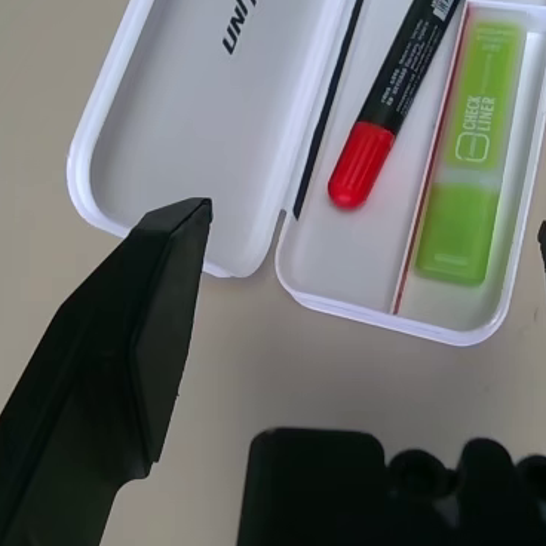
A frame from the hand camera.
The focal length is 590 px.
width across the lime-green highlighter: 2.5 cm
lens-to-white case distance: 19.0 cm
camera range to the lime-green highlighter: 21.4 cm
